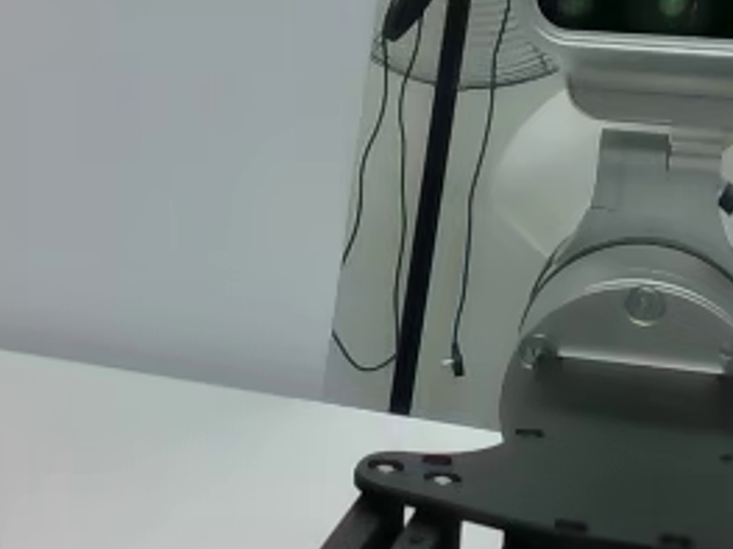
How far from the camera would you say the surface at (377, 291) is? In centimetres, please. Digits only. 273.9
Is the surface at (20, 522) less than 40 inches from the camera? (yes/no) Yes.
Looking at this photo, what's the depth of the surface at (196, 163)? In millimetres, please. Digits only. 807
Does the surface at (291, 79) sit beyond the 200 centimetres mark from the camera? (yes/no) No.
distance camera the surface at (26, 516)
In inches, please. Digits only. 24.7
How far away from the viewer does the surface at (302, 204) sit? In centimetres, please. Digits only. 81.0
